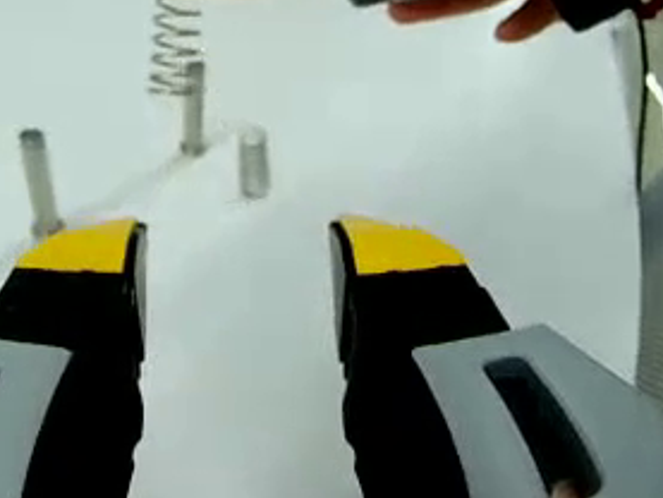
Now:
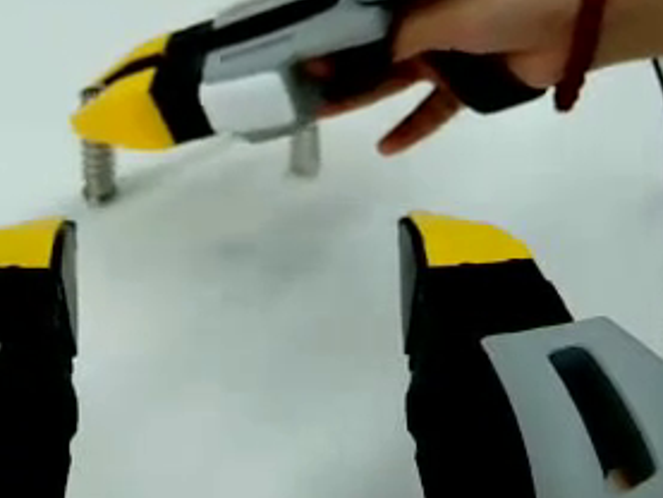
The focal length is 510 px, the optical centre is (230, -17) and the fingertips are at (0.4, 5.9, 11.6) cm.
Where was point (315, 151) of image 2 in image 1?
[264, 172]
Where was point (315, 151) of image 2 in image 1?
[264, 172]
